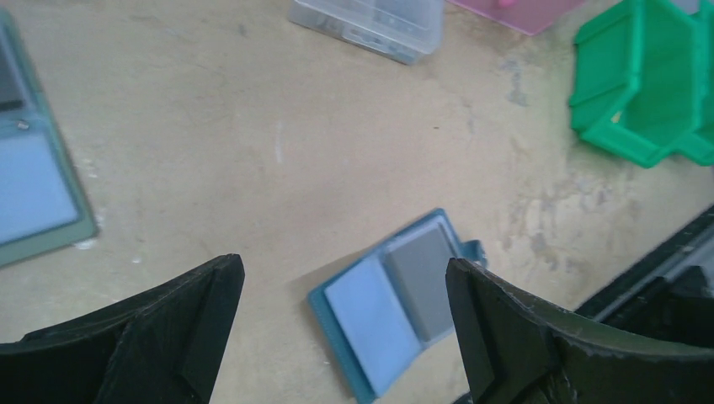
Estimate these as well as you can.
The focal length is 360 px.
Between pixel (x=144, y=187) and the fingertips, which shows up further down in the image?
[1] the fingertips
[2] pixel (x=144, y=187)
[1]

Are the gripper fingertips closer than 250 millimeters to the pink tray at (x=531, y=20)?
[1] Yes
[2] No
[2]

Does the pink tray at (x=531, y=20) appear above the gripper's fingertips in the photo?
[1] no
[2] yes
[2]

